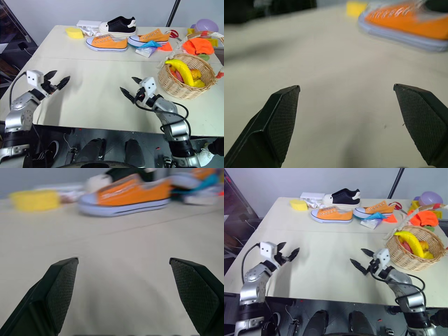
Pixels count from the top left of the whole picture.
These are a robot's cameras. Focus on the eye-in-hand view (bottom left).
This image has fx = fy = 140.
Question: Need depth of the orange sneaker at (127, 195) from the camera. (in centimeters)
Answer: 36.4

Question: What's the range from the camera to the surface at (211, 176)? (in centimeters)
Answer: 42.9

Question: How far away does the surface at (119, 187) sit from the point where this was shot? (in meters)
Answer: 0.359

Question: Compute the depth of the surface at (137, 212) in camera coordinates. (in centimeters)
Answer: 38.6

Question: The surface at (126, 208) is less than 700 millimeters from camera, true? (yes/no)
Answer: yes

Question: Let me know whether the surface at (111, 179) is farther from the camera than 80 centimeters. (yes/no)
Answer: no

